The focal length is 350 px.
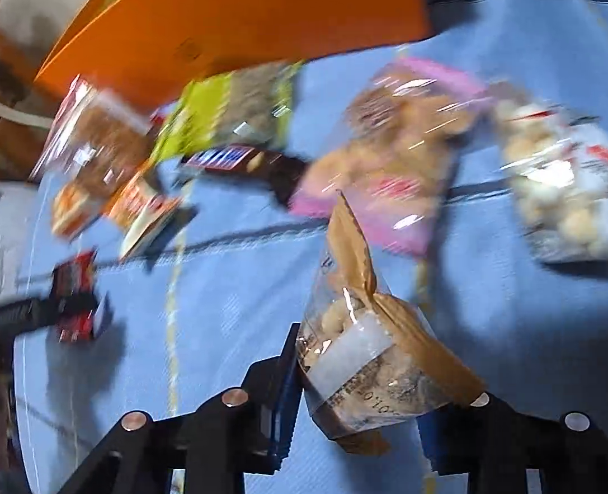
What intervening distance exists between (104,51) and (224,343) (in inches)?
9.28

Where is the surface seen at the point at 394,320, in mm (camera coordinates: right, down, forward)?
(20, 17, 76)

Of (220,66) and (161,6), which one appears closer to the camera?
(161,6)

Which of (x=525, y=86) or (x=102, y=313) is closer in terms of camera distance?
(x=525, y=86)

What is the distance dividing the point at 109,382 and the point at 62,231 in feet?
0.534

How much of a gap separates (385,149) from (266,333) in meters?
0.108

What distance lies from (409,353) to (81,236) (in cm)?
31.7

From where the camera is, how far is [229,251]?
0.199 m

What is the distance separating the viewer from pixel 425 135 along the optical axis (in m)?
0.146

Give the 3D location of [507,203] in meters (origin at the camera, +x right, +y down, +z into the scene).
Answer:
(0.095, -0.021, 0.142)

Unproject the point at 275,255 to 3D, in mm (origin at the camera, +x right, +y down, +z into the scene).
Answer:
(-15, 4, 185)

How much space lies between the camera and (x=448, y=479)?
0.391 feet

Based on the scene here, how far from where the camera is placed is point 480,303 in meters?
0.134

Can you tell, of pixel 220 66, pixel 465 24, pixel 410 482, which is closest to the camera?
pixel 410 482

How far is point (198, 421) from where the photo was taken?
0.069 m

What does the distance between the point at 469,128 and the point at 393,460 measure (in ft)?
0.555

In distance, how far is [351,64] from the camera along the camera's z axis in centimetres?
20.7

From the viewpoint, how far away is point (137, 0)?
0.162m

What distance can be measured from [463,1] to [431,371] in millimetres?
255

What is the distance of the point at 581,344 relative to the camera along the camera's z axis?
4.28 inches

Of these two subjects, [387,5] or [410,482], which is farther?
[387,5]

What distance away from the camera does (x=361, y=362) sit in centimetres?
8.0

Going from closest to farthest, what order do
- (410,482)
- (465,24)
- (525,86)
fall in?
(410,482), (525,86), (465,24)
